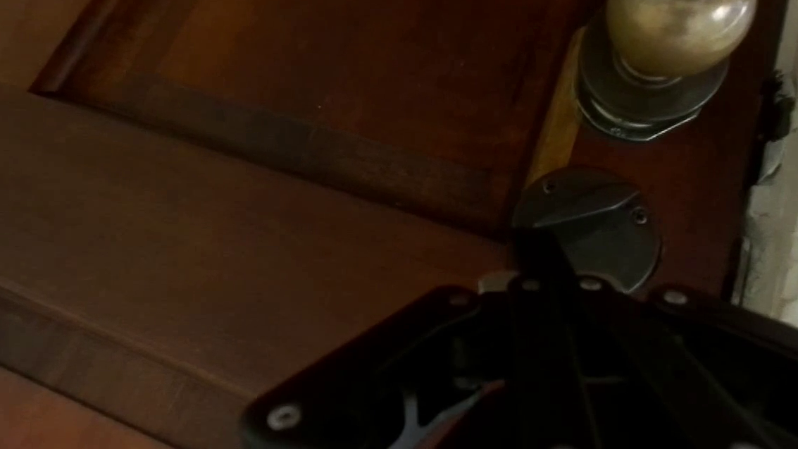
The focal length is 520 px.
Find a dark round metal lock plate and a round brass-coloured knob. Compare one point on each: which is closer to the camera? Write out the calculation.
Dark round metal lock plate: at (599, 228), depth ≈ 21.7 cm
Round brass-coloured knob: at (670, 20), depth ≈ 18.5 cm
Comparison: 18.5 < 21.7
Closer to the camera: round brass-coloured knob
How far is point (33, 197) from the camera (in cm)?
27.0
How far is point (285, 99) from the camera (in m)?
0.29
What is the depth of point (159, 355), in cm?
23.5
